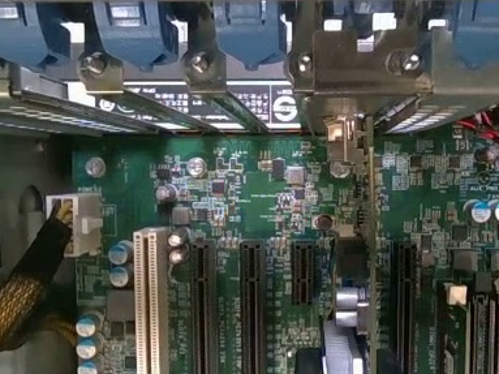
- Compare the depth of the blue slot clips at (x=139, y=25) and the spot at pixel (x=247, y=245). Which is farther?
- the spot at pixel (x=247, y=245)
- Is the separation between the spot at pixel (x=51, y=33) and the camera under 20 centimeters? Answer yes or no.
- yes
- How far apart, point to point, are the spot at pixel (x=46, y=225) and the blue slot clips at (x=139, y=25), in centimeters?
- roughly 10.7 centimeters
